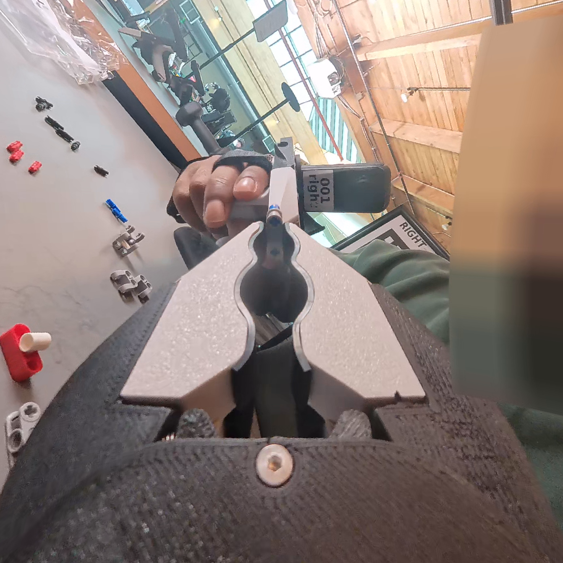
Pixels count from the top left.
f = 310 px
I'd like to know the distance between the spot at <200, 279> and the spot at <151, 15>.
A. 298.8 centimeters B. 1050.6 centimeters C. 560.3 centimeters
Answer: C. 560.3 centimeters
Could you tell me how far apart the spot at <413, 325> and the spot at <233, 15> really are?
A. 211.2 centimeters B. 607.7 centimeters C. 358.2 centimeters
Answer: B. 607.7 centimeters
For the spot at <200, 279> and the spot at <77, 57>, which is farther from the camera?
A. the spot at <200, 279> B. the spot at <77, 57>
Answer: B. the spot at <77, 57>
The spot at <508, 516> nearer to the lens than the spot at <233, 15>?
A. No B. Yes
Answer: B. Yes
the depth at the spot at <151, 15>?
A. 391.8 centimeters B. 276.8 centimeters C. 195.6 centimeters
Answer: A. 391.8 centimeters
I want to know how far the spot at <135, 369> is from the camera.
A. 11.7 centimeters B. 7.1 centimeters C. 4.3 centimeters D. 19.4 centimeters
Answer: B. 7.1 centimeters
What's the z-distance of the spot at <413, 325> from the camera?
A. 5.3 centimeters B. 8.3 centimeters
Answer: B. 8.3 centimeters
